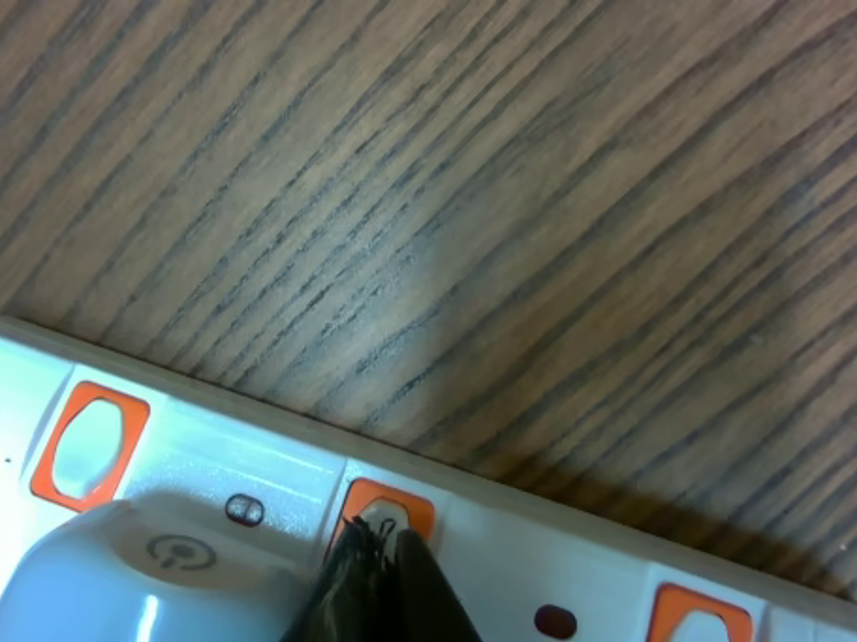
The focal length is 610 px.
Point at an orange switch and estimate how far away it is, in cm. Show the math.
Position in the image: (102, 421)
Endpoints: (64, 505), (115, 390)
Span in the image = sqrt((115 - 64)**2 + (505 - 390)**2) = 126 px
True span ~ 2.2 cm
Depth = focal length * true span / span in the image = 610 * 2.2 / 126 = 10.7 cm
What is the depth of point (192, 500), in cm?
10.8
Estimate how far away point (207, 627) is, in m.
0.08
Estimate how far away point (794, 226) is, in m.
0.12
